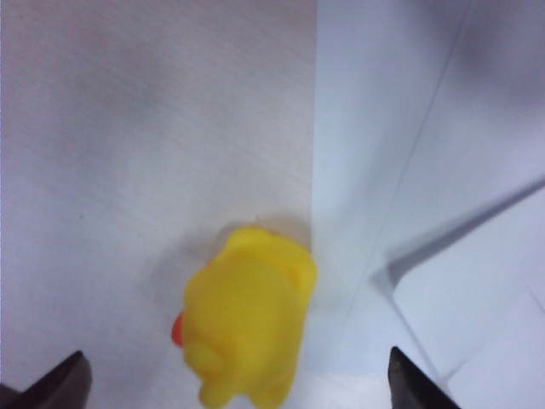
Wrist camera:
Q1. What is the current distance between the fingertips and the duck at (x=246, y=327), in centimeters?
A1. Close to 0.6cm.

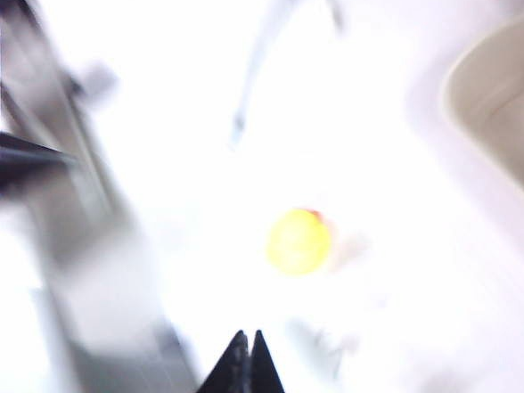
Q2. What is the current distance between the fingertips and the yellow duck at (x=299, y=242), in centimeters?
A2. Close to 19.9cm.

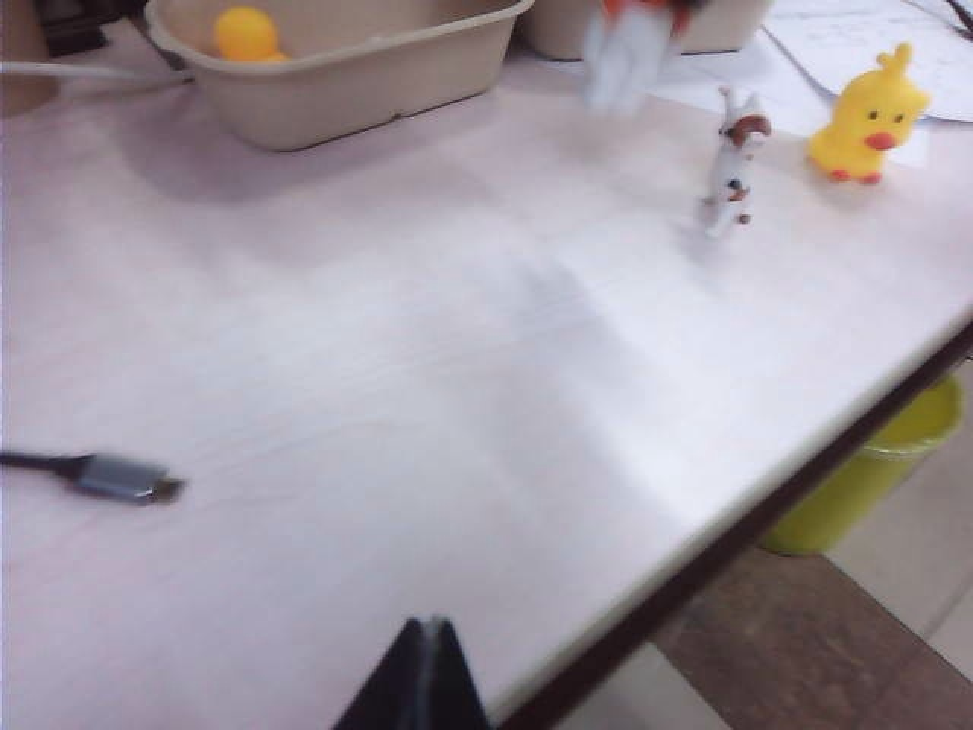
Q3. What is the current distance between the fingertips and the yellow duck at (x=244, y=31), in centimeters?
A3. Close to 32.4cm.

